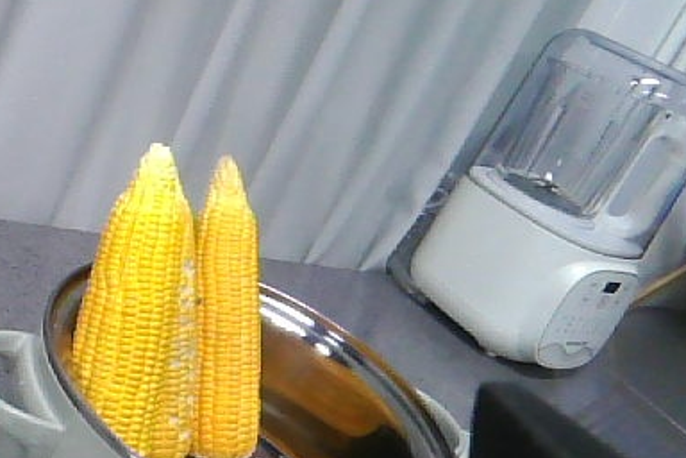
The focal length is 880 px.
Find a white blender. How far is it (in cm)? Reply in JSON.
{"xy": [529, 256], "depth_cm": 95.7}
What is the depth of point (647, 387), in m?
1.154
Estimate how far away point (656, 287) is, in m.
1.411
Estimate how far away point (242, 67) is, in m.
0.858
